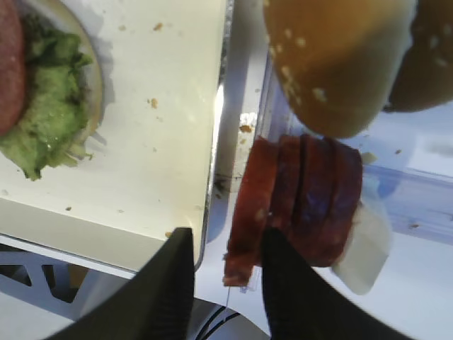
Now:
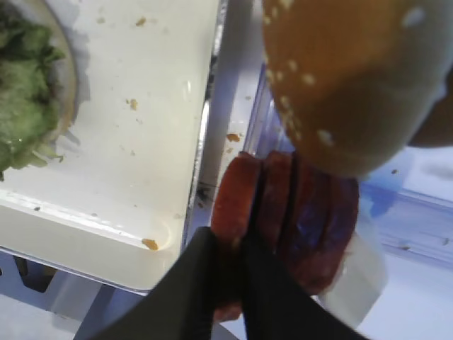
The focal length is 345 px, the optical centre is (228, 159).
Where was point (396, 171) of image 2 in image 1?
[400, 151]
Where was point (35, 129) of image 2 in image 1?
[69, 127]
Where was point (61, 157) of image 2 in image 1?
[90, 156]
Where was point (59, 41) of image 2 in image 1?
[87, 48]
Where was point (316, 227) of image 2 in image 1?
[324, 195]
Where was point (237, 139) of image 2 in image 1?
[249, 130]
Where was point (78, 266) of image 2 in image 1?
[107, 259]
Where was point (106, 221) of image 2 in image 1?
[131, 216]
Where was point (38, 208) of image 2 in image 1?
[69, 208]
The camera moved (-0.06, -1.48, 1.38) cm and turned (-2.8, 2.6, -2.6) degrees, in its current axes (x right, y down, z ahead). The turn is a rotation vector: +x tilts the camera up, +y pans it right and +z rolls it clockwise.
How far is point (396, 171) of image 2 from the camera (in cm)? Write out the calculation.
Same point in image 1: (400, 151)
Lens distortion: small
With the camera's turn undone = (400, 151) rotated by (2.8, -2.6, 2.6) degrees = (382, 142)
Disparity in y = 142 - 171 = -29 px
Pixels from centre = 142 - 159 = -17 px
Depth = (focal length · move down - pixels from centre · move ahead) / disparity = (345 · (-1.48) - (-17) · 1.38) / (-29) = (-510.6 - (-23.46)) / (-29) = -487.14 / (-29) = 16.8 cm
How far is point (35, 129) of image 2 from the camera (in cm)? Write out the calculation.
Same point in image 1: (69, 127)
Lens distortion: small
With the camera's turn undone = (69, 127) rotated by (2.8, -2.6, 2.6) degrees = (51, 101)
Disparity in y = 101 - 129 = -28 px
Pixels from centre = 101 - 159 = -58 px
Depth = (focal length · move down - pixels from centre · move ahead) / disparity = (345 · (-1.48) - (-58) · 1.38) / (-28) = (-510.6 - (-80.04)) / (-28) = -430.56 / (-28) = 15.4 cm
